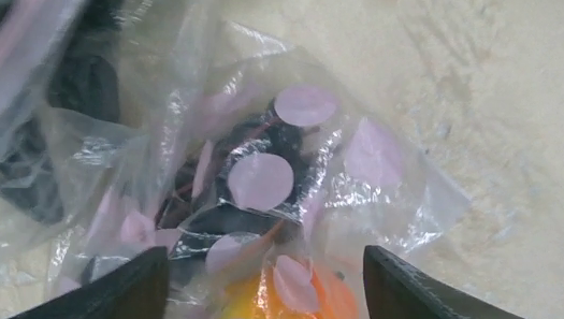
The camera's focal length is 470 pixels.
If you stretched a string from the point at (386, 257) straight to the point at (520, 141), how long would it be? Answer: 7.1 inches
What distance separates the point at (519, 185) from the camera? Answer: 10.4 inches
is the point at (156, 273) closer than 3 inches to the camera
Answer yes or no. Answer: No
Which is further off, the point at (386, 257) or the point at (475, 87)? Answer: The point at (475, 87)
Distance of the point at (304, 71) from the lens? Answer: 10.7 inches
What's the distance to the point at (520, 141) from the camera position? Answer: 10.6 inches
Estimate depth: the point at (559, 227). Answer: 10.2 inches
